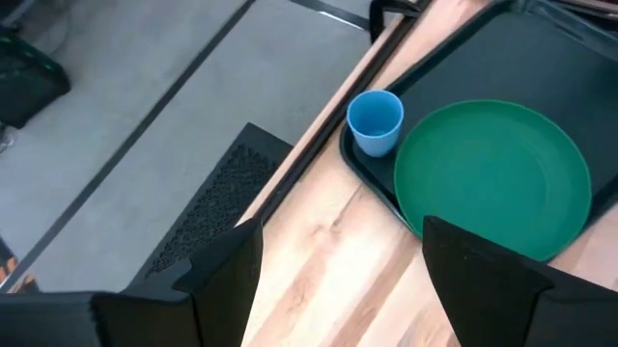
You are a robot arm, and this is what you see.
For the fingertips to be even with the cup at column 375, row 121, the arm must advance 41.5 centimeters.
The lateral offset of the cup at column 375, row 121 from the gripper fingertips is 9.2 centimeters to the right.
